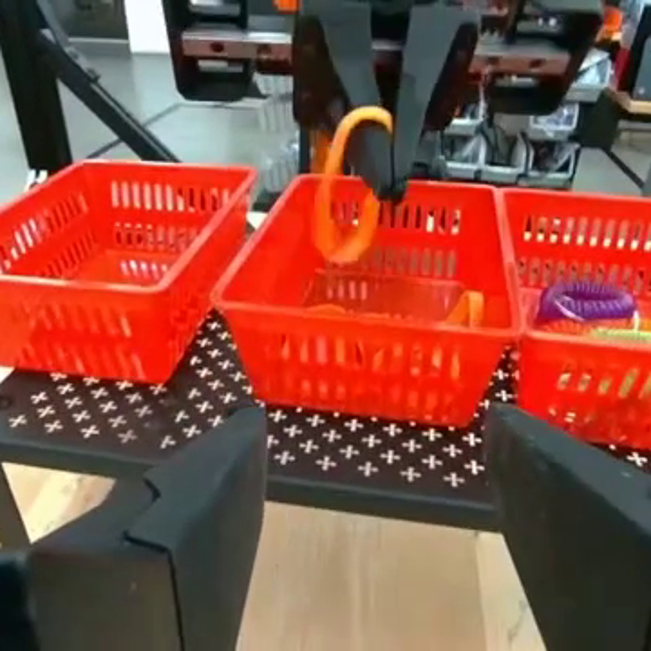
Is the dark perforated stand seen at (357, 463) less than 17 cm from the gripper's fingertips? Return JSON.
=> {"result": true}
